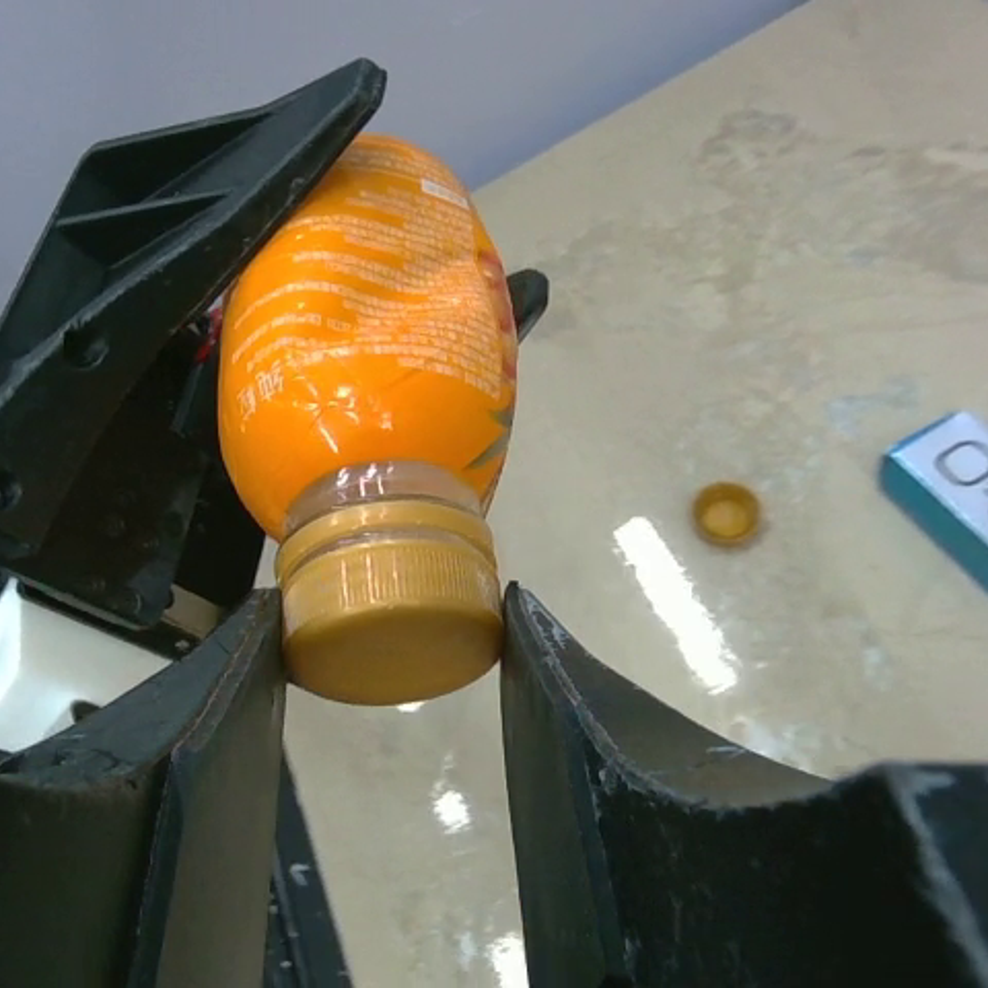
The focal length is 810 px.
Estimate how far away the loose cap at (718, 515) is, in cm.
47.6
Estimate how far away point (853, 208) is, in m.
0.567
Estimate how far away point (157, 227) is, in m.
0.179
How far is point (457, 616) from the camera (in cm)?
12.9
